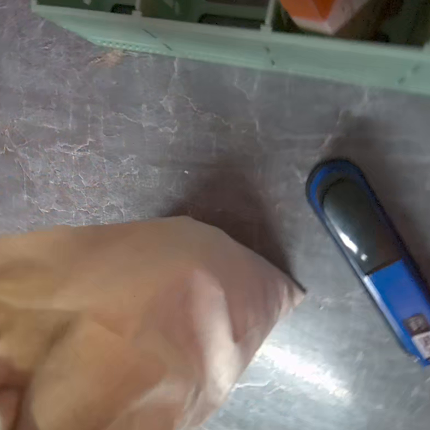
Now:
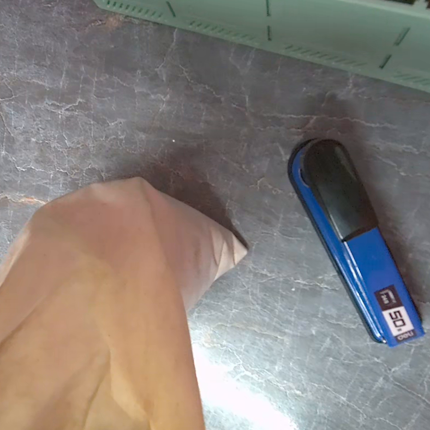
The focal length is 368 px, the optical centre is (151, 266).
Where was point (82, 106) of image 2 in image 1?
[93, 146]
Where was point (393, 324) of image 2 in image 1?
[424, 348]
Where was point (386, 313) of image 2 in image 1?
[416, 338]
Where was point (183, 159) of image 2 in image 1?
[198, 190]
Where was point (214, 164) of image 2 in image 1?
[230, 192]
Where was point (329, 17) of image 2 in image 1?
[334, 56]
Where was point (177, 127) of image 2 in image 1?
[189, 159]
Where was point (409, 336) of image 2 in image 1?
out of view
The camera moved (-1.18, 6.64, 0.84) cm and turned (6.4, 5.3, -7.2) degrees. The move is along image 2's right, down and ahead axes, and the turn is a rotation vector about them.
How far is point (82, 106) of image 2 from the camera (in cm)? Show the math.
Match in image 1: (93, 146)
Lens distortion: small, but non-square pixels can throw off triangulation
Estimated depth ≈ 35.4 cm
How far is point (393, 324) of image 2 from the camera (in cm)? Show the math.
Match in image 1: (424, 348)
Lens distortion: small, but non-square pixels can throw off triangulation
Estimated depth ≈ 25.5 cm
